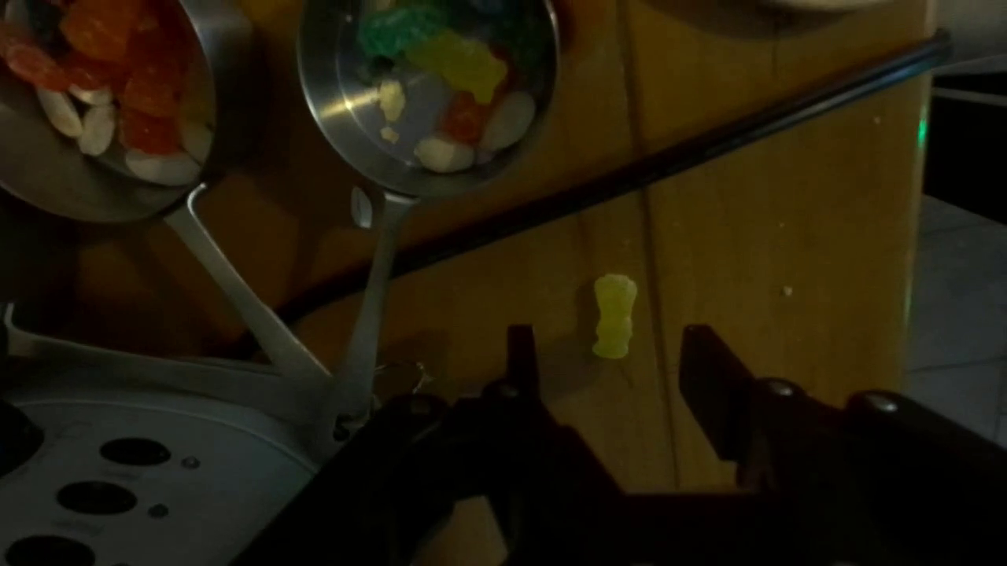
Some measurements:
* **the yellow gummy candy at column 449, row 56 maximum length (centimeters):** 2.1
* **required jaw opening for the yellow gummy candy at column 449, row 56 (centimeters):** 1.1
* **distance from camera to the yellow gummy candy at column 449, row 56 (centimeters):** 14.4
